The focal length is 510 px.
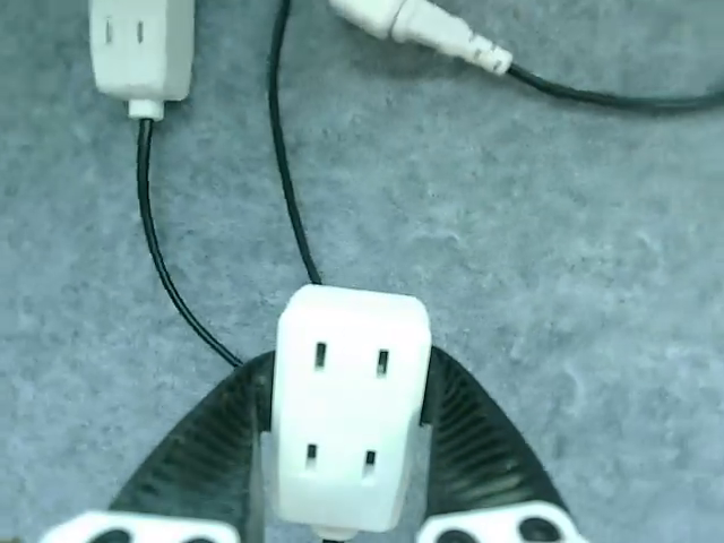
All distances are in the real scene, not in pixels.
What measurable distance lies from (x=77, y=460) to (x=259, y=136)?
0.526ft

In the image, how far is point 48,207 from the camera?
8.10 inches

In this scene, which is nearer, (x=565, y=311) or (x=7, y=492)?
(x=565, y=311)

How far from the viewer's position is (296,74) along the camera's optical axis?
0.596 ft

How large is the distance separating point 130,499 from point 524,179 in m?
0.14

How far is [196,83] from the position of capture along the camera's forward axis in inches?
7.41

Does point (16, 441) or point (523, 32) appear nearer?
point (523, 32)

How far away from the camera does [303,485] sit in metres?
0.12

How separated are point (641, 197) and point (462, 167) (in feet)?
0.19

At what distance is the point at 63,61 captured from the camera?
0.20 meters

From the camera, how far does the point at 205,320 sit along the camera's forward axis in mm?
201

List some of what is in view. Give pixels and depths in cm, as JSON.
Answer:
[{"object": "white outlet block", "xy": [351, 408], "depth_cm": 11.7}, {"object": "loose white plug", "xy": [417, 25], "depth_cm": 15.2}]

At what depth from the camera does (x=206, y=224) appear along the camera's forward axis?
19.5 centimetres

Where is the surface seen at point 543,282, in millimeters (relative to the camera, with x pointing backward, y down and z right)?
(-177, 3, 58)

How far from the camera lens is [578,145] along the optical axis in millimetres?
169

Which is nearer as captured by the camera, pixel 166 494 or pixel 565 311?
pixel 166 494

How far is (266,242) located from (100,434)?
113mm

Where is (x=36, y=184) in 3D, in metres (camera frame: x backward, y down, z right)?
(-0.205, -0.035, -0.136)
